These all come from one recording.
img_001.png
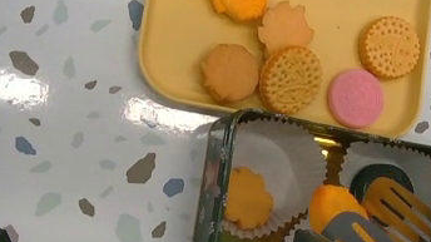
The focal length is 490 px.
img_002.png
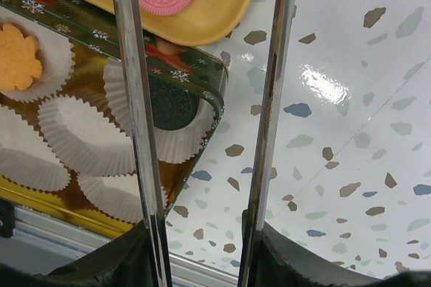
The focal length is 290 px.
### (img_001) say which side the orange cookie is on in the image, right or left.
right

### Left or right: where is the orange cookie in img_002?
left

